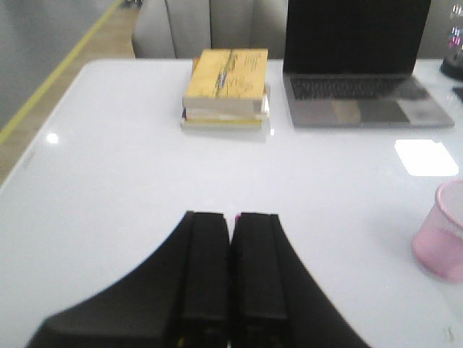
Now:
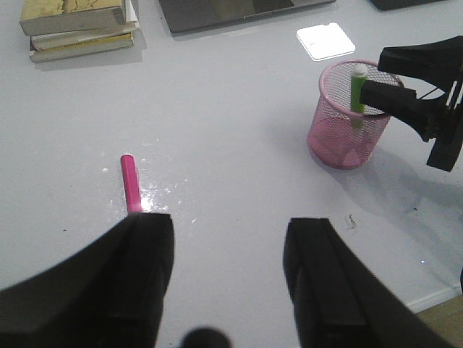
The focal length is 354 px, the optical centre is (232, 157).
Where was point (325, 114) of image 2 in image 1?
[437, 224]
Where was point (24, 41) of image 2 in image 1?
[179, 110]
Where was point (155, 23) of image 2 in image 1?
[280, 115]
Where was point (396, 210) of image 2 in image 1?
out of view
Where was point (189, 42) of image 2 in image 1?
[307, 135]
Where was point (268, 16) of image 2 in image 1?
[383, 126]
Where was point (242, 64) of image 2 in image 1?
[353, 162]
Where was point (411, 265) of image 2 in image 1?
out of view
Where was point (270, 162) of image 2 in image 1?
[371, 255]
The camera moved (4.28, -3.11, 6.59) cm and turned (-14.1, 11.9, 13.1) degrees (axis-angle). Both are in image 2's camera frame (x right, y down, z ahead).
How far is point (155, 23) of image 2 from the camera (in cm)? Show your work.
Same point in image 1: (280, 115)
Lens distortion: small
With the camera's turn undone = (280, 115) rotated by (14.1, -11.9, -13.1) degrees = (185, 21)
Disparity in x = 185 - 155 = 30 px
Pixels from centre = 185 - 232 = -47 px
Depth = (focal length · move right - pixels from centre · move ahead) / disparity = (354 · 4.28 - (-47) · 6.59) / 30 = (1515.12 - (-309.73)) / 30 = 1824.85 / 30 = 60.8 cm
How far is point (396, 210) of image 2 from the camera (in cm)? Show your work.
Same point in image 1: out of view, so can't triangulate
Estimated depth ≈ 40.1 cm
